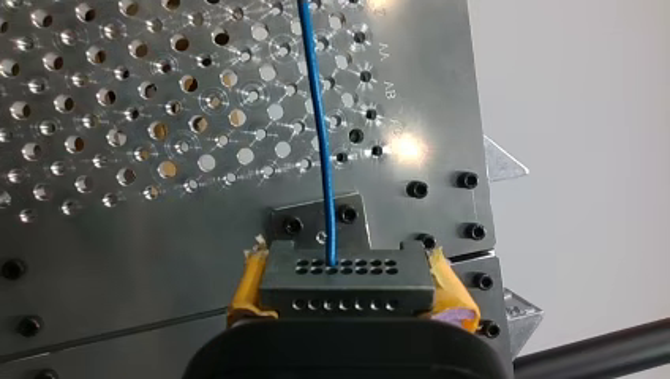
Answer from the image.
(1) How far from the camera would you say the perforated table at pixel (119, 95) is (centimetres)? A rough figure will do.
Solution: About 24 cm.
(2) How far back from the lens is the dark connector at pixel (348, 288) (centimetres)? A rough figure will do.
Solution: I'd say 11 cm.
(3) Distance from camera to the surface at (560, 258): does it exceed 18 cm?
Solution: Yes
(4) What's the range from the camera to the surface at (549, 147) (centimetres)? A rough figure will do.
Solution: Looks like 30 cm.
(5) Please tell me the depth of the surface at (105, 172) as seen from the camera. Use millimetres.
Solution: The surface at (105, 172) sits about 240 mm away.
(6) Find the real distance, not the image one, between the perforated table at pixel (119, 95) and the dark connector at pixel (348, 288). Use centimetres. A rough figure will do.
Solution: Roughly 18 cm.
